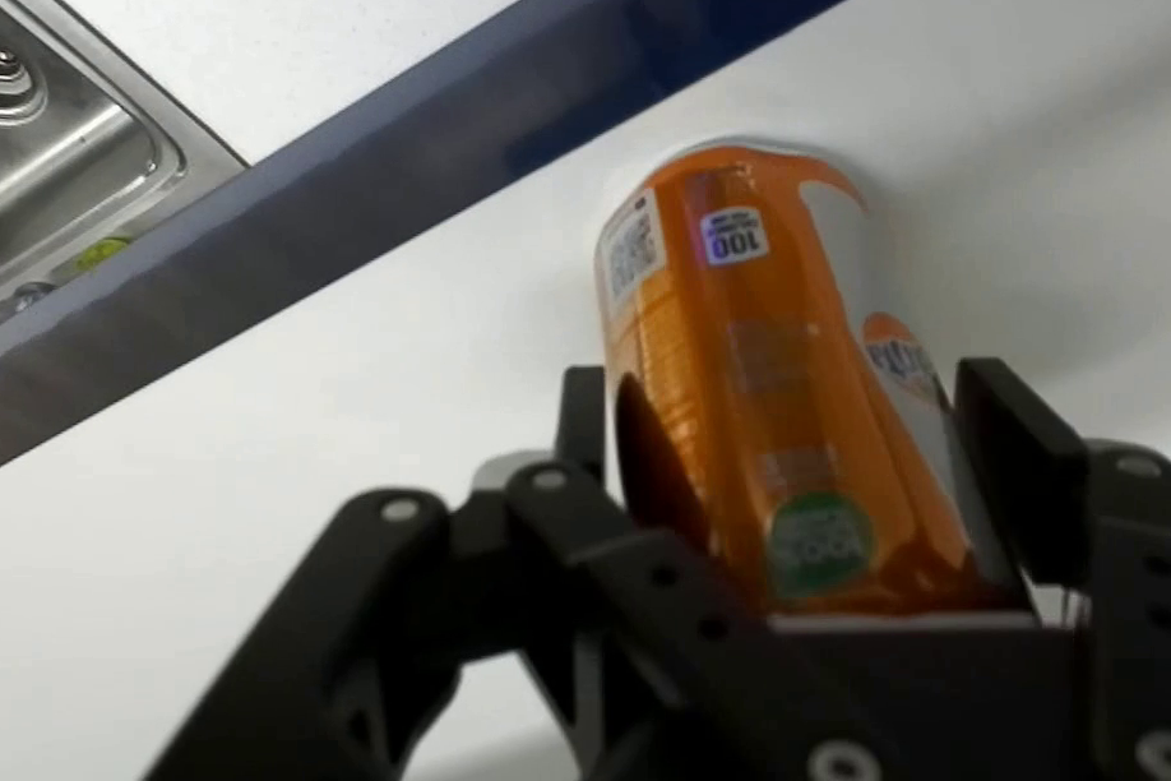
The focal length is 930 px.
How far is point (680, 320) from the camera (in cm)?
15.4
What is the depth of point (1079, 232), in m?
0.199
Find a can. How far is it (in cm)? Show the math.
Position in the image: (739, 282)
Endpoints: (620, 460), (925, 351)
Size in the image = √((925 - 620)² + (460 - 351)²) = 324 px
Actual size ≈ 5.3 cm
Depth = focal length · actual size / size in the image = 930 · 5.3 / 324 = 15.2 cm
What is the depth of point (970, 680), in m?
0.087
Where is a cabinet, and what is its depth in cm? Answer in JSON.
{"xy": [296, 207], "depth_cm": 23.4}
